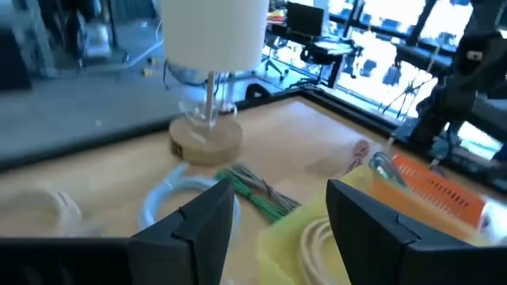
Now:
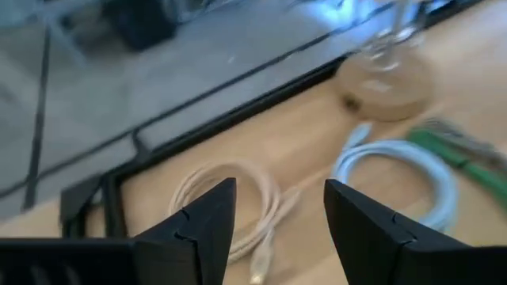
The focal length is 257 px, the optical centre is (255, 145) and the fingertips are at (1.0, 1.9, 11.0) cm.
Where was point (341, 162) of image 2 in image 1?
[154, 191]
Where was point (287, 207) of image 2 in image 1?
[88, 229]
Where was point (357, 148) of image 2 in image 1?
[173, 182]
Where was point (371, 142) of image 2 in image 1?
[185, 179]
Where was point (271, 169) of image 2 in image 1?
[83, 198]
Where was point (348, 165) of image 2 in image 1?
[160, 195]
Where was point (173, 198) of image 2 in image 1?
out of view
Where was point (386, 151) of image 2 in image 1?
[194, 185]
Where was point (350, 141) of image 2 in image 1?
[167, 176]
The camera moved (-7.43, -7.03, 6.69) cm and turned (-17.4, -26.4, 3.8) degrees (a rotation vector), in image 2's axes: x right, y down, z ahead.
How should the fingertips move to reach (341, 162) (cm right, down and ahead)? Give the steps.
Same point in image 1: (154, 191)
Lens distortion: small
Corrected for the turn = (154, 191) rotated by (17.4, 26.4, -3.8) degrees = (279, 113)
Shift in x = 279 - 341 = -62 px
Pixels from centre = 279 - 255 = 24 px
Depth = (focal length * move right - pixels from centre * move ahead) / shift = (257 * (-7.43) - 24 * 6.69) / (-62) = (-1909.51 - 160.56) / (-62) = -2070.07 / (-62) = 33.4 cm
Right of the camera = (x - centre x) * depth / focal length = (341 - 255) * 33.4 / 257 = 11.2 cm
Down from the camera = (y - centre y) * depth / focal length = (162 - 145) * 33.4 / 257 = 2.2 cm
Offset = (right, down, depth) - fingertips = (11.2, 2.2, 33.4) - (1.0, 1.9, 11.0) = (10.2, 0.3, 22.4) cm
Between the fingers? no
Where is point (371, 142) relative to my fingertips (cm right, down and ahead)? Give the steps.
Same point in image 1: (185, 179)
Lens distortion: small
Corrected for the turn = (185, 179) rotated by (17.4, 26.4, -3.8) degrees = (306, 100)
Shift in x = 306 - 371 = -65 px
Pixels from centre = 306 - 255 = 51 px
Depth = (focal length * move right - pixels from centre * move ahead) / shift = (257 * (-7.43) - 51 * 6.69) / (-65) = (-1909.51 - 341.19) / (-65) = -2250.7 / (-65) = 34.6 cm
Right of the camera = (x - centre x) * depth / focal length = (371 - 255) * 34.6 / 257 = 15.6 cm
Down from the camera = (y - centre y) * depth / focal length = (142 - 145) * 34.6 / 257 = -0.4 cm
Offset = (right, down, depth) - fingertips = (15.6, -0.4, 34.6) - (1.0, 1.9, 11.0) = (14.6, -2.3, 23.6) cm
Between the fingers? no
